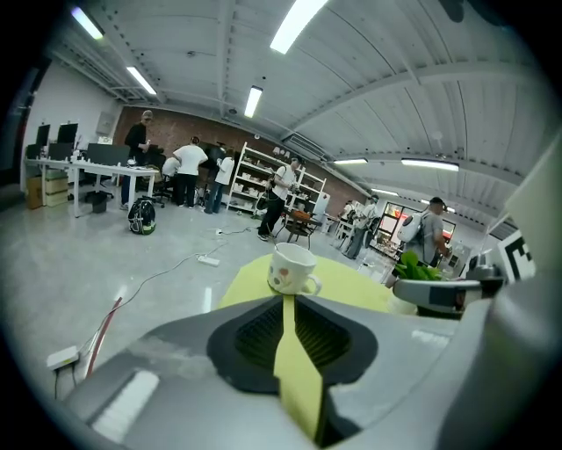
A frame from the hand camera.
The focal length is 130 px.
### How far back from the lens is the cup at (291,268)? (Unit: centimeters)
From the lens, the cup at (291,268) is about 24.9 cm away.

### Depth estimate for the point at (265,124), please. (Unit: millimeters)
The point at (265,124) has a depth from the camera of 3352 mm.

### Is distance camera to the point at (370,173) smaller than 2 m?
No.

